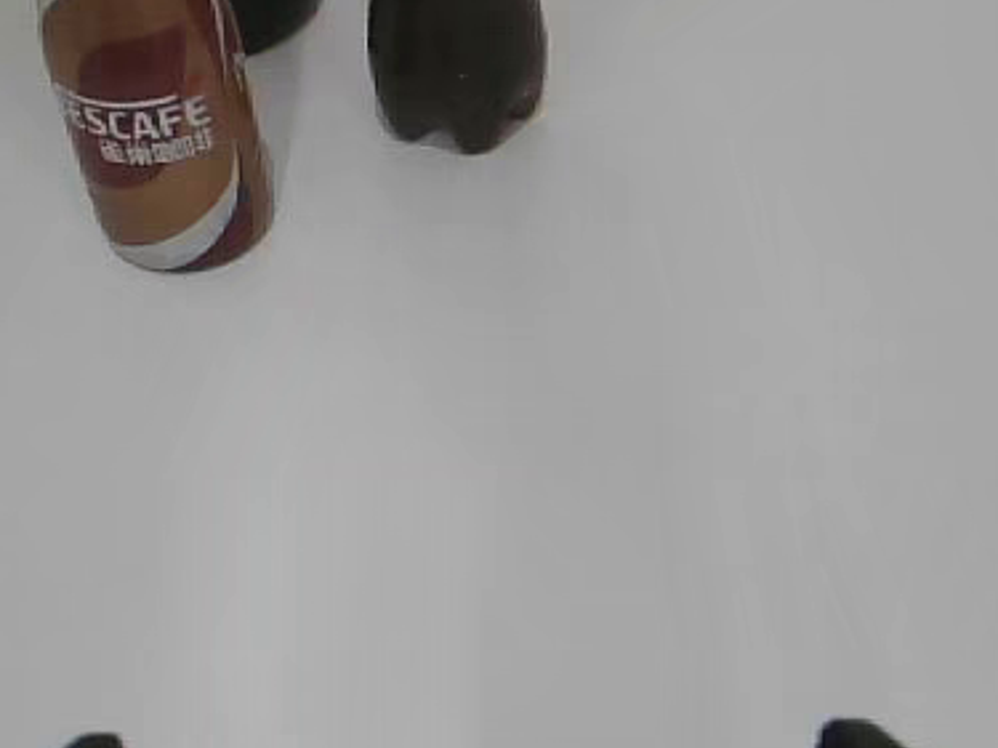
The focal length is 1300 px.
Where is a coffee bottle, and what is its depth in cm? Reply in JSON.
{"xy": [145, 46], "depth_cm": 33.4}
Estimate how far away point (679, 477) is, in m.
0.34
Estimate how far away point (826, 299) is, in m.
0.38
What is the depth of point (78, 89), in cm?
34.5
